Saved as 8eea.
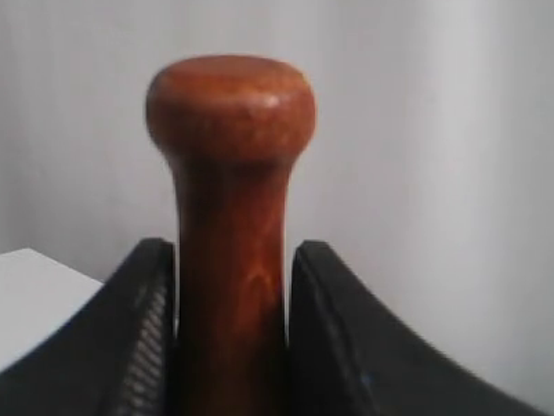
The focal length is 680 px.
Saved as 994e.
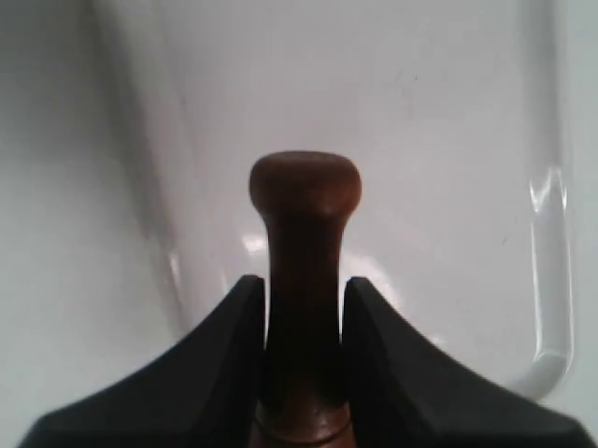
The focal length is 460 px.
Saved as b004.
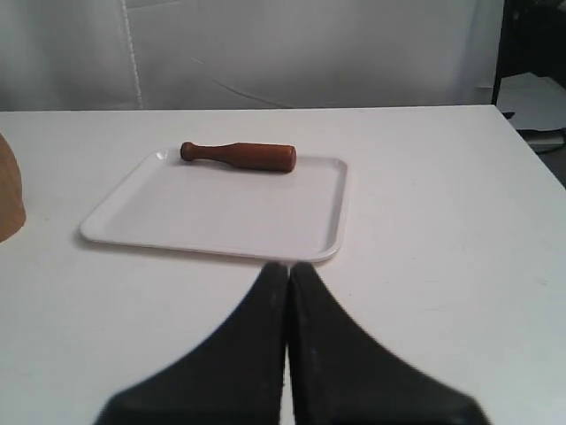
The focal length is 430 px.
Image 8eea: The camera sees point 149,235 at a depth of 0.800 m.
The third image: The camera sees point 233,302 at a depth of 0.365 m.
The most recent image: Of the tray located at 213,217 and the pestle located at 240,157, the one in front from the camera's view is the tray.
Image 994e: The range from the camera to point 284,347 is 0.112 m.
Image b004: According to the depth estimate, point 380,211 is 0.465 m from the camera.
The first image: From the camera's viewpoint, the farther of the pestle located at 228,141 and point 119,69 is point 119,69.
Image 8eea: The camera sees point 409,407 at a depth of 0.070 m.
